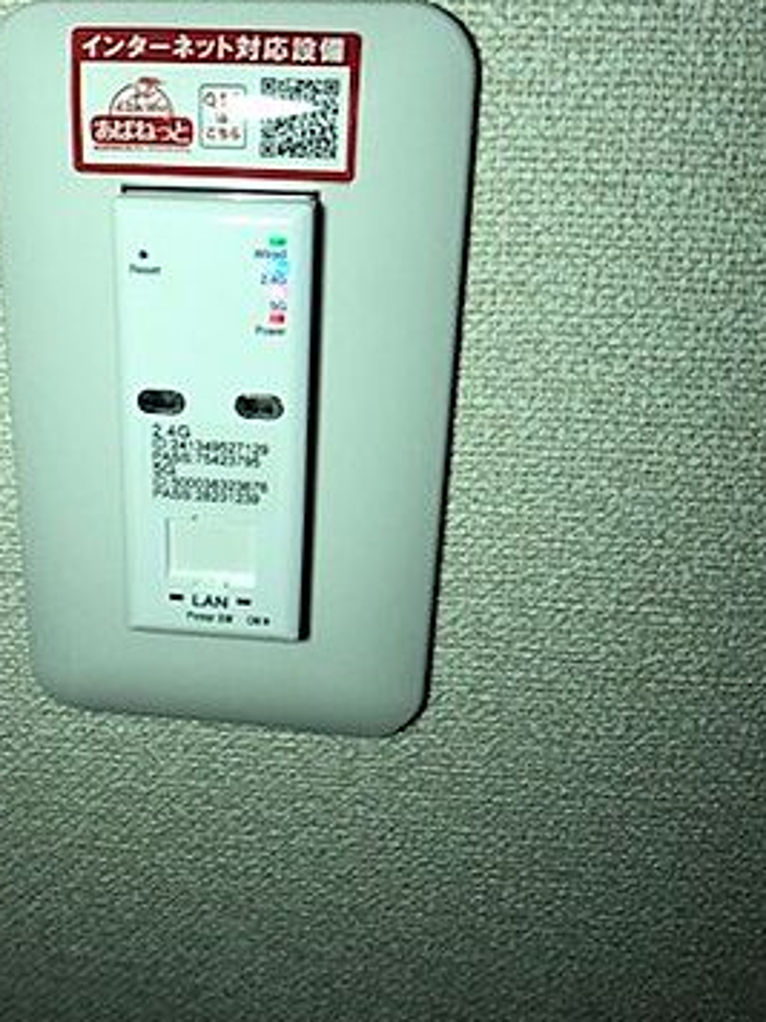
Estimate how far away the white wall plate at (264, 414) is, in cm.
21.1
